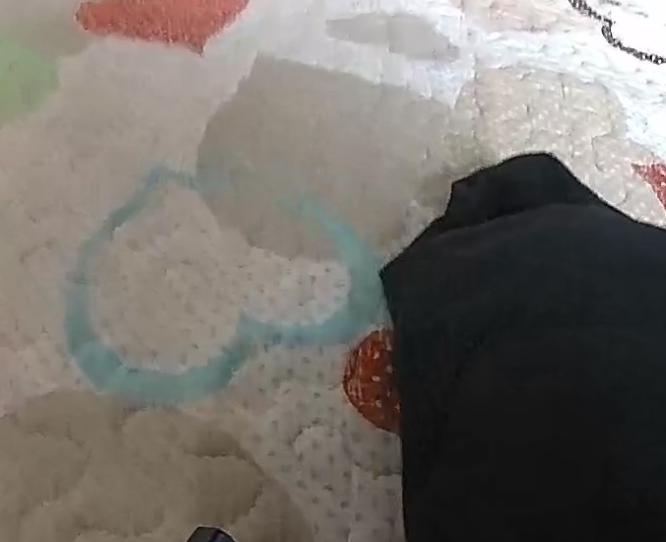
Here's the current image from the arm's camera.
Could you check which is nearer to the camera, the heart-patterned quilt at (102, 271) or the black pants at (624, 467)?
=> The black pants.
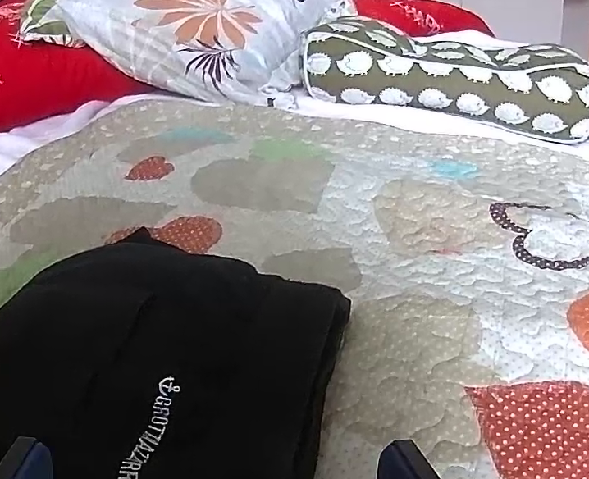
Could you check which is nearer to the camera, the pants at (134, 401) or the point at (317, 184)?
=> The pants at (134, 401).
